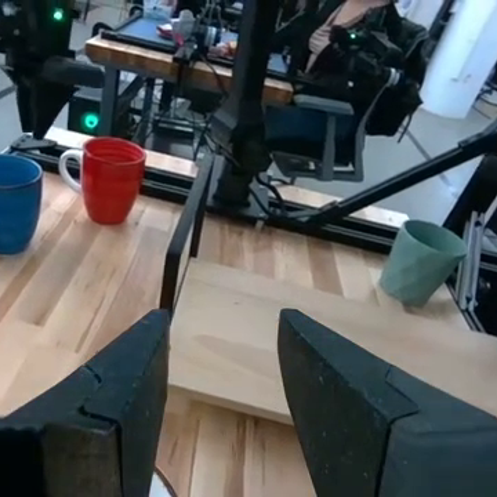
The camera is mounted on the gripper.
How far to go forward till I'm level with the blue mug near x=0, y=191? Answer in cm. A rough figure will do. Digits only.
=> 39
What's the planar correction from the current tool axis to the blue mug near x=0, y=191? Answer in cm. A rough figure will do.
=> 22 to the left / 5 down
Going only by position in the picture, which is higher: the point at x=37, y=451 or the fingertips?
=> the fingertips
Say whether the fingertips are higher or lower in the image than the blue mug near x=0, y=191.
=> lower
